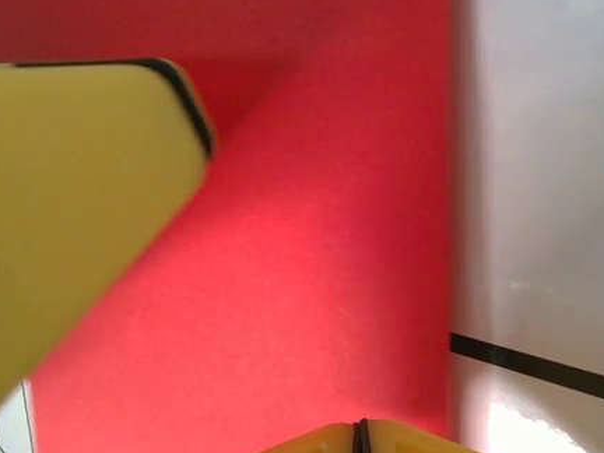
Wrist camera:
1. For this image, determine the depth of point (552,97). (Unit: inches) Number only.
3.3
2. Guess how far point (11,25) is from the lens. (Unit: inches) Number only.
4.4
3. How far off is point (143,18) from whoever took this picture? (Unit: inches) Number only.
4.0
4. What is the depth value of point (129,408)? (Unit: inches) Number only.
4.8
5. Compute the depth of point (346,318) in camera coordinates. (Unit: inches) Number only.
4.0
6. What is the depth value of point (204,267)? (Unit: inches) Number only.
4.3
